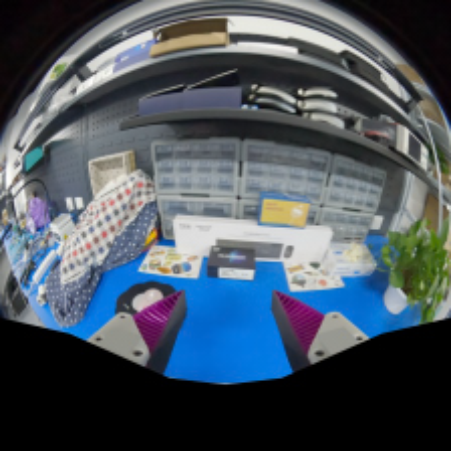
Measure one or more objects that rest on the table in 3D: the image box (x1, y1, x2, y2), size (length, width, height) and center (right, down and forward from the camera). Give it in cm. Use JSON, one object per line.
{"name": "black small box", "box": [207, 246, 256, 280], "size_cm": [14.0, 8.9, 5.4], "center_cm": [2.0, 12.4, 54.9]}

